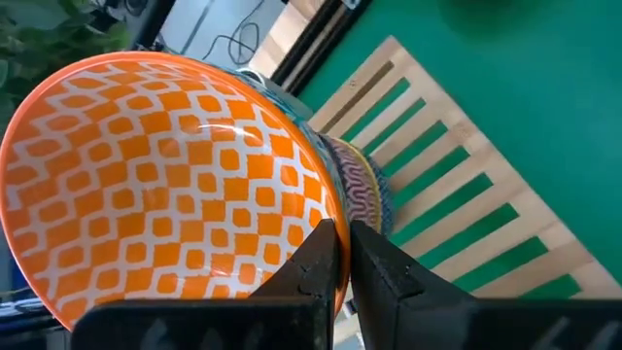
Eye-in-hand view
Can you estimate how far the surface at (453, 291) is from the small bowl @ (166, 185)? Answer: 13.5 centimetres
what's the real distance the surface at (210, 201) to the surface at (136, 199) Answer: 3.5 centimetres
Where along the depth axis is the surface at (210, 201), counting from the camera? Answer: 15.3 centimetres
In this picture, how far from the camera is the small bowl @ (166, 185)? Answer: 15.2 centimetres
Depth estimate for the surface at (431, 214), please. Answer: 27.0 centimetres
Tell me if the surface at (453, 291) is farther away than the surface at (349, 237). Answer: No
More than 20 centimetres between the camera and the surface at (23, 161)? Answer: No
What's the camera's distance to the surface at (78, 85)? Answer: 10.9 centimetres
